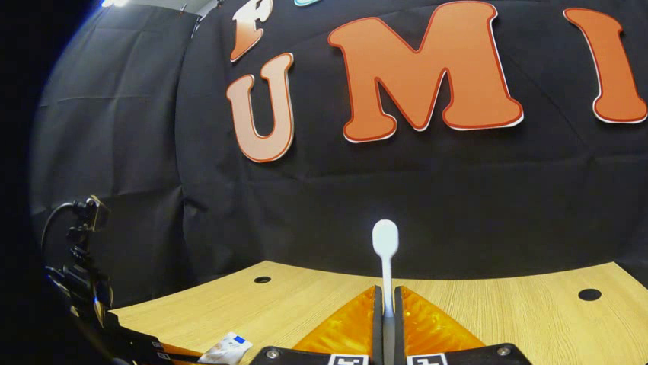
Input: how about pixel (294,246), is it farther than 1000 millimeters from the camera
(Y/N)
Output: N
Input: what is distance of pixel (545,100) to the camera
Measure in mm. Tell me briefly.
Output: In this image, the depth of pixel (545,100) is roughly 271 millimeters.
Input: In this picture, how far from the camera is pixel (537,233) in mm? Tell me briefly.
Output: Pixel (537,233) is at a depth of 334 millimeters.
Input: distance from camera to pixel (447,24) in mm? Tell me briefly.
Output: From the viewpoint of this photo, pixel (447,24) is 331 millimeters away.
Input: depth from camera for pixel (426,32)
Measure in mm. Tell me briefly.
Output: Relative to the camera, pixel (426,32) sits at a depth of 358 millimeters.
